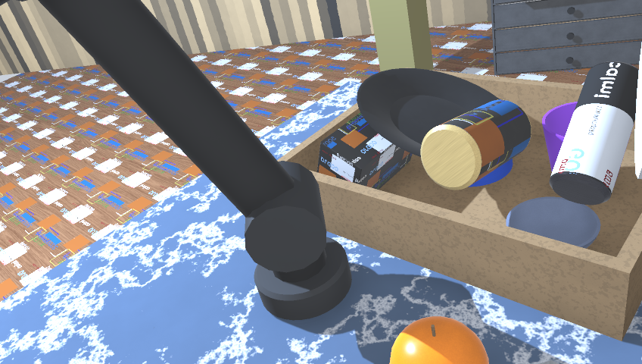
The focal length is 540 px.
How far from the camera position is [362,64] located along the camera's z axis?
277.3cm

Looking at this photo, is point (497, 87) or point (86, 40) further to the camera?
point (497, 87)

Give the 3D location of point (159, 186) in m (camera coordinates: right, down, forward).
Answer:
(-0.639, 0.016, 2.143)

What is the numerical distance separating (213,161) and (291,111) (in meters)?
2.04

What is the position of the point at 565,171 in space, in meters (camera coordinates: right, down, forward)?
(0.220, -0.009, 0.487)

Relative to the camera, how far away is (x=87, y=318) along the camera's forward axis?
61.1 cm

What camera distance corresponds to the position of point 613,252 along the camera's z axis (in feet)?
1.71

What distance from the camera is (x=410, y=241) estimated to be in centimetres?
55.6

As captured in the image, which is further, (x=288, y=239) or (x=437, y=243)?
(x=437, y=243)

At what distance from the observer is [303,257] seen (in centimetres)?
50.4

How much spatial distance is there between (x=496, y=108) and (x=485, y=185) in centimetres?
12.3

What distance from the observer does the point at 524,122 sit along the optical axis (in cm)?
57.0

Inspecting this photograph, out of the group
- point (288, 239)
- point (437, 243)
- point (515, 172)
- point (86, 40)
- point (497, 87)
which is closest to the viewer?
point (86, 40)

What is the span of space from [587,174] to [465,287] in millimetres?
153

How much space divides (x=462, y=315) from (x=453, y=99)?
320mm

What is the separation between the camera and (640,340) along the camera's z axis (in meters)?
0.44

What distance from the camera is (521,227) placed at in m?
0.56

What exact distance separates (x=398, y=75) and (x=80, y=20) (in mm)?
433

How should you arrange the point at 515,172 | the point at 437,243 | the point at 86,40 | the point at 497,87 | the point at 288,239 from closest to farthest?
the point at 86,40
the point at 288,239
the point at 437,243
the point at 515,172
the point at 497,87

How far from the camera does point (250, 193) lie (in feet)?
1.57

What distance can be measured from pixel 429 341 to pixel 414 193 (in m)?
0.29

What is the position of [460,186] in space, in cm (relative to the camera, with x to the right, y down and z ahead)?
(13.5, 0.5, 52.5)
